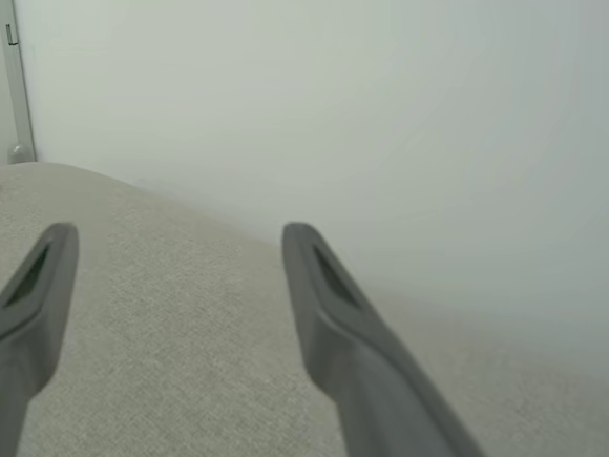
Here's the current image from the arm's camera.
Question: Checking: how far is the spot at [261, 2] from the spot at [40, 129], in inches? Reply in plain English.
Answer: That's roughly 21.4 inches.

Question: Checking: how far is the spot at [298, 409] from the spot at [80, 330], in inches? Reply in plain English.
Answer: That's roughly 5.9 inches.

Question: Checking: how far is the spot at [118, 385] from the spot at [446, 131], in inches? Reply in plain English.
Answer: That's roughly 15.6 inches.

Question: is the spot at [261, 2] behind the spot at [40, 129] depth-wise
Write 1 for yes and 0 for no.
Answer: 0

Question: ok so the spot at [298, 409] and the spot at [515, 28], which one is further away from the camera in this shot
Reply in plain English.
Answer: The spot at [515, 28], by depth.

Question: How far is the spot at [118, 385] from me, looking through this camera, in inches? Reply in plain English.
Answer: It's 11.5 inches away.

